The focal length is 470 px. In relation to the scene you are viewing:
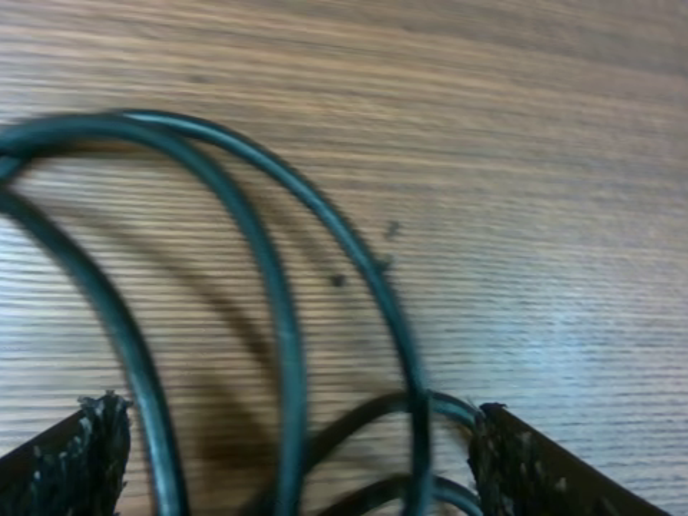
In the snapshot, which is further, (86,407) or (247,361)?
(247,361)

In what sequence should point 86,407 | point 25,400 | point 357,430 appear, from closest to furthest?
1. point 86,407
2. point 25,400
3. point 357,430

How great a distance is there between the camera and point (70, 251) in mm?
115

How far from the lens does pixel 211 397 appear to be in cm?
12.4

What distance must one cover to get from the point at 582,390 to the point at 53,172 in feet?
0.57

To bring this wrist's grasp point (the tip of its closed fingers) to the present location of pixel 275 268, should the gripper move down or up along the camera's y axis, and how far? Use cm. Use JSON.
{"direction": "up", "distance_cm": 3.1}

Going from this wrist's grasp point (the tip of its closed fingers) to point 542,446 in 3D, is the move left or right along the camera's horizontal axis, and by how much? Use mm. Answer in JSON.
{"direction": "right", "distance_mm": 40}

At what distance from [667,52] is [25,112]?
0.22 meters

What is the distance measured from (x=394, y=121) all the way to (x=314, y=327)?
69mm

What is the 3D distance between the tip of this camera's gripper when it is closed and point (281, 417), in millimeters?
37

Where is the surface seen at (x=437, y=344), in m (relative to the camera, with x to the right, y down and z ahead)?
(0.029, 0.027, 0.146)

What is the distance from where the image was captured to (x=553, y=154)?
16.6 cm

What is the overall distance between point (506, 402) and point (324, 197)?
3.41 inches

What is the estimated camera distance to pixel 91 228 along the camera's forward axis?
0.389 ft

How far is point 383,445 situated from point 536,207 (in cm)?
9.3

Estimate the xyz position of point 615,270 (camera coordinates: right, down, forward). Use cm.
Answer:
(9.4, 0.4, 16.9)

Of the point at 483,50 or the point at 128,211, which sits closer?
the point at 128,211

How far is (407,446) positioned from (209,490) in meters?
0.06

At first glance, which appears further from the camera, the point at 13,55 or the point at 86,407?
the point at 13,55

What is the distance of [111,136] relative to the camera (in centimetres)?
12.1

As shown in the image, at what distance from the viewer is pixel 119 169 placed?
0.401ft

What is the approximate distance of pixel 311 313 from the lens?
0.14 meters

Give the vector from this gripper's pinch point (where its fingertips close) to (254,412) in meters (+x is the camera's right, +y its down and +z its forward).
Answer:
(-0.016, 0.009, 0.032)

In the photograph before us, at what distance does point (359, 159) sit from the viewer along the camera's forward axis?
144 mm

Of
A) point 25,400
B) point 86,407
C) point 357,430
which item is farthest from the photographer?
point 357,430

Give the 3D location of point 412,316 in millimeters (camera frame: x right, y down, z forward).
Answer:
(20, 18, 144)

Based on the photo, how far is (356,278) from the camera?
140mm
